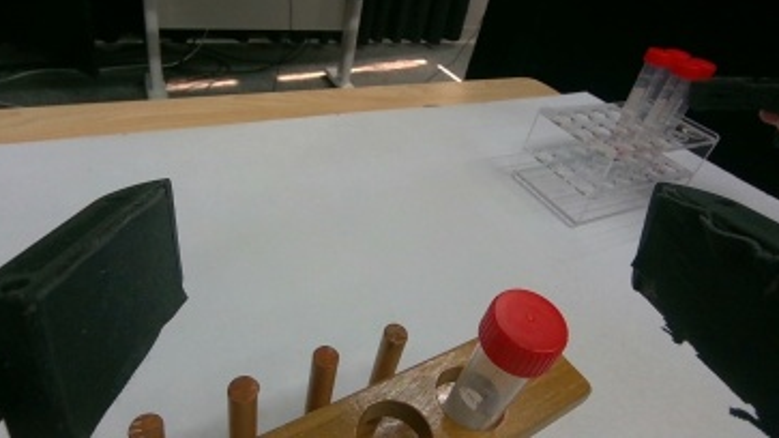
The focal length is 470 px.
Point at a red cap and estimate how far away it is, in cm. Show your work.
Pixel: (522, 325)
Opposite edges: (501, 369), (543, 299)
Apparent size = √((543 − 501)² + (369 − 299)²) = 82 px
Real size ≈ 2.3 cm
Depth = focal length × real size ÷ apparent size = 470 × 2.3 ÷ 82 = 13.2 cm
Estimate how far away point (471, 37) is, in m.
2.908
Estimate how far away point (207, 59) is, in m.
2.034
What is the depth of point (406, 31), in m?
2.598
